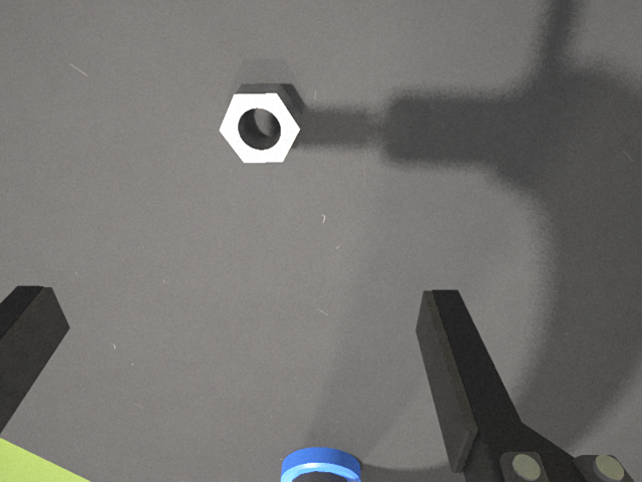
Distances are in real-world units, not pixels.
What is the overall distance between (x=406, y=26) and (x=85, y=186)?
22.3cm

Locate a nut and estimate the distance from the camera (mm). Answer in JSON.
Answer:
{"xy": [252, 141], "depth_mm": 246}

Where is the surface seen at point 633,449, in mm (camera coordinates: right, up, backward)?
(329, -219, -444)

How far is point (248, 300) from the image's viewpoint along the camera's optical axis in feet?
1.105

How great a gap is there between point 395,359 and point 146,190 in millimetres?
246

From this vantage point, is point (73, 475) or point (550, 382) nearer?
point (550, 382)

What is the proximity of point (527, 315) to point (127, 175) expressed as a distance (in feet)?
1.029

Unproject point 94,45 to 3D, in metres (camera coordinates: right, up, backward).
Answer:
(-0.123, 0.106, -0.230)

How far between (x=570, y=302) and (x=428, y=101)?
202mm

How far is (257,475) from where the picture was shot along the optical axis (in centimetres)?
50.2

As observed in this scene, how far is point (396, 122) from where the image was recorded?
0.249m

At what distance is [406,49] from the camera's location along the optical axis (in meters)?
0.226

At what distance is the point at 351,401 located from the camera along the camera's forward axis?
1.347 feet

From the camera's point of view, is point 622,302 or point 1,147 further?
point 622,302

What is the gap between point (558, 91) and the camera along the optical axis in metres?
0.236

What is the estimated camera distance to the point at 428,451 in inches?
18.08

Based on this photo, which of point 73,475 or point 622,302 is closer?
point 622,302

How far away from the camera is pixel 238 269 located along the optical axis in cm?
31.8
